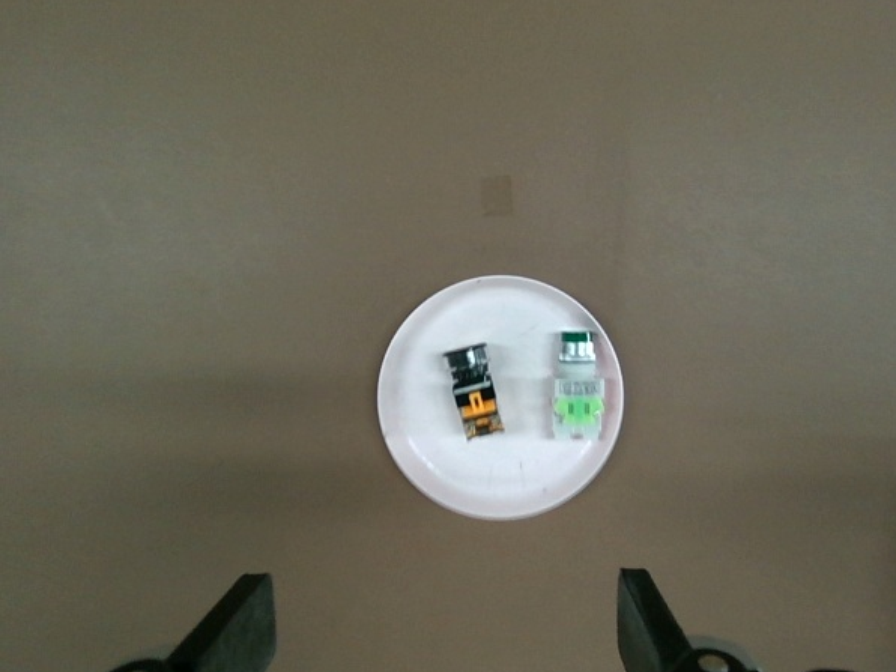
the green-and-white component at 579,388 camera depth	42.6 centimeters
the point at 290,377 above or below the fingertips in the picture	above
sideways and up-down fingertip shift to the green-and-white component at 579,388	7.8 centimeters right / 2.1 centimeters up
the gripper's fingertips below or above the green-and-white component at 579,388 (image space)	below
